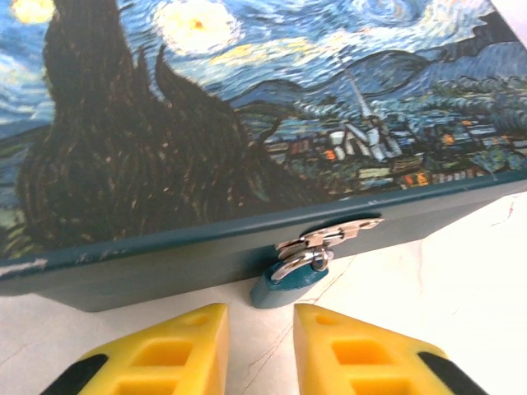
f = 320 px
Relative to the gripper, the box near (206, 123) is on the left.
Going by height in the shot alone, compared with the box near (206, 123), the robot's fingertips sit lower.
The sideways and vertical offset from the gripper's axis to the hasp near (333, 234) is 0.8 inches to the right and 1.0 inches up.
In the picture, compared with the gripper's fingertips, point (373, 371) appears lower.
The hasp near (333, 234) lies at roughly 3.4 inches from the camera.
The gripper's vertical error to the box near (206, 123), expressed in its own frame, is 2.2 inches up.
